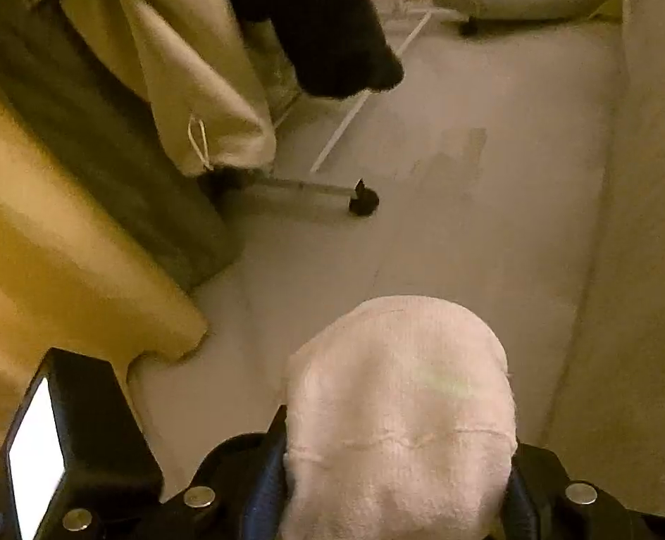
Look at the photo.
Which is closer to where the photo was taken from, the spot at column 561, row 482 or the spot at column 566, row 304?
It looks like the spot at column 561, row 482 is nearer.

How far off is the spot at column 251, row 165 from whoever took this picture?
That's 43.8 centimeters.

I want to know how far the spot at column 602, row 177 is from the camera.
It's 60.7 centimeters away.

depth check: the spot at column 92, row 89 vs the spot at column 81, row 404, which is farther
The spot at column 92, row 89 is further.

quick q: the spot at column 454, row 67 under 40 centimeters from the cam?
no

